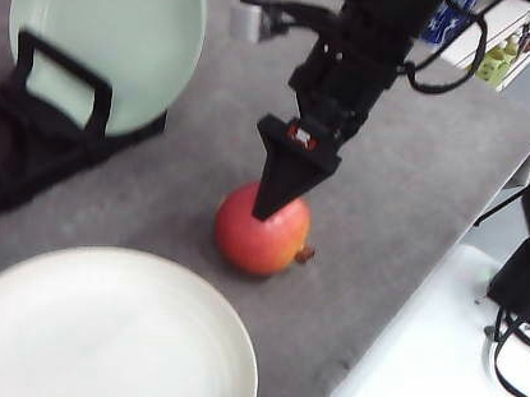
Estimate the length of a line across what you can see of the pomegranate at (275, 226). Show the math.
Physical size ≈ 8.1 cm
Opposite edges: (214, 233), (310, 223)
Apparent size = √((310 − 214)² + (233 − 223)²) = 97 px
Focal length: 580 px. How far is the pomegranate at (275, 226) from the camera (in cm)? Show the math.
Distance = focal length × physical size / apparent size = 580 × 8.1 / 97 = 48.4 cm
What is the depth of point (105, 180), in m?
0.53
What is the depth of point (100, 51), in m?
0.55
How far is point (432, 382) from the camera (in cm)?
49.2
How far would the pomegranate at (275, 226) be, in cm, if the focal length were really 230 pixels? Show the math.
Distance = focal length × physical size / apparent size = 230 × 8.1 / 97 = 19.2 cm
